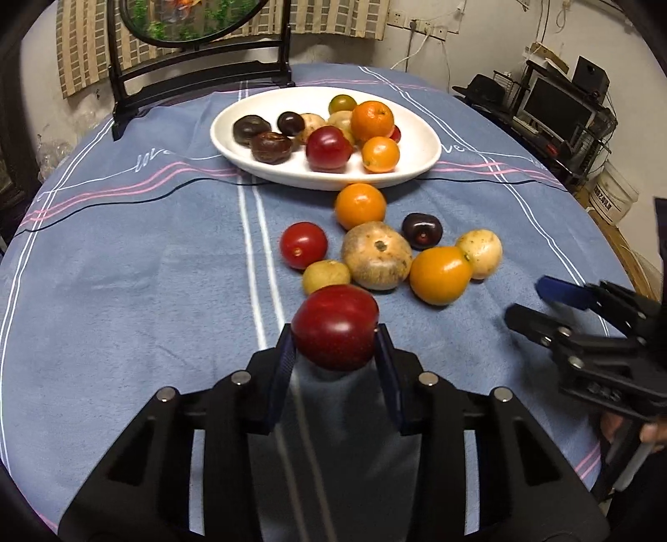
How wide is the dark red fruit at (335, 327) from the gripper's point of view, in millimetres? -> 36 mm.
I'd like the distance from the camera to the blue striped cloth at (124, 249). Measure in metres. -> 0.158 m.
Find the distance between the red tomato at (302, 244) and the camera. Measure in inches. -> 6.0 in.
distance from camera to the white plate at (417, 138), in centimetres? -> 27.7 cm.
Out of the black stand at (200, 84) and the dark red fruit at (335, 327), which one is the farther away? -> The black stand.
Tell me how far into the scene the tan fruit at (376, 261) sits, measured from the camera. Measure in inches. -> 5.8 in.
